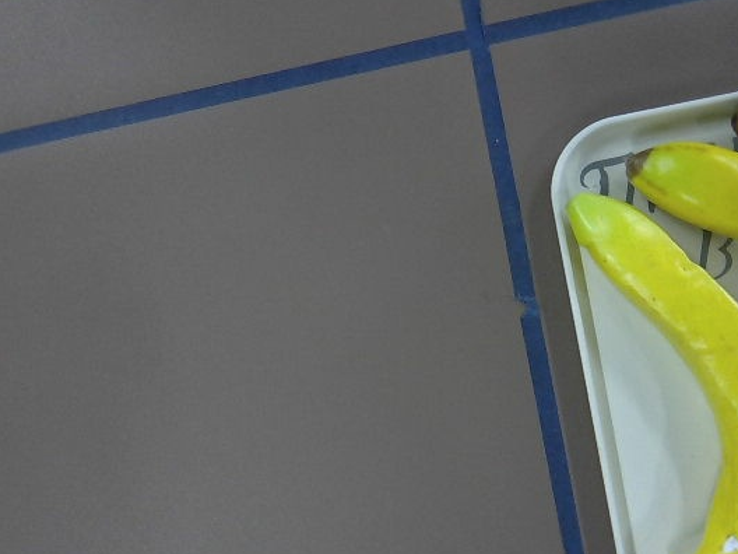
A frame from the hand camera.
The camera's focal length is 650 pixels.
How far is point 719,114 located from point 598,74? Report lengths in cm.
6.1 cm.
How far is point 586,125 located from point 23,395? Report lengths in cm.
32.7 cm.
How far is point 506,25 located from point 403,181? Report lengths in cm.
9.1 cm.
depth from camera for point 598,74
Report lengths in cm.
32.2 cm.
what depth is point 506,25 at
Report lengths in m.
0.324 m.
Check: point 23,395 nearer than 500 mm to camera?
Yes.
